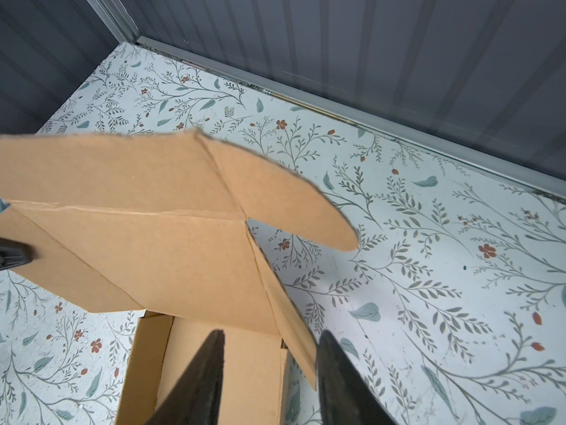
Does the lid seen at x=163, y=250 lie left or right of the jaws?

Left

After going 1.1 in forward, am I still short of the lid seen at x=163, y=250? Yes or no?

Yes

